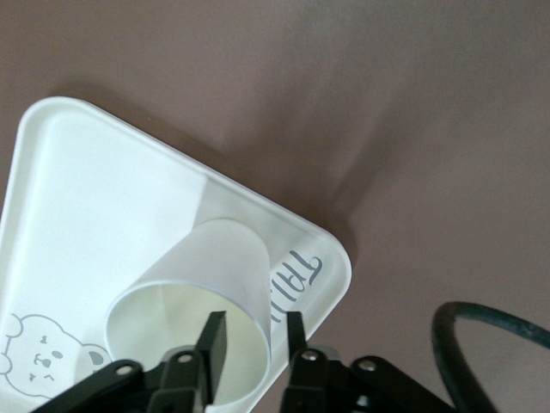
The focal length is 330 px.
The camera is separated from point (512, 175) by 188 millimetres.
Point (507, 112) lies at a distance from point (512, 175) of about 36 millimetres.
Going straight from point (372, 190) to point (198, 354) covers 133 millimetres.
The distance of point (474, 194) from point (319, 396) is about 160 millimetres.
The camera's distance to point (319, 396) comes out to 89 millimetres.
Looking through the camera, point (174, 368) is about 111 millimetres away.
Relative to the camera, point (372, 190) sits at a depth of 200 millimetres.
